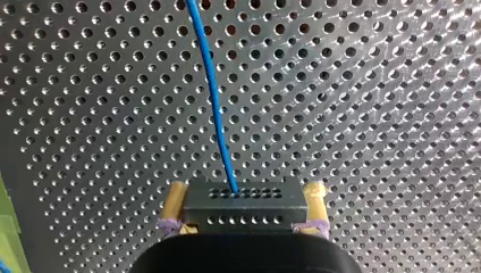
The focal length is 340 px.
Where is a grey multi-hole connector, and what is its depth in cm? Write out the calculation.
Position in the image: (268, 206)
Edges: (184, 206), (305, 204)
Apparent size = √((305 − 184)² + (206 − 204)²) = 121 px
Real size ≈ 4.1 cm
Depth = focal length × real size / apparent size = 340 × 4.1 / 121 = 11.5 cm
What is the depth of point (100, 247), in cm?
40.3
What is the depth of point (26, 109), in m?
0.32
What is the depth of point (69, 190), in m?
0.37
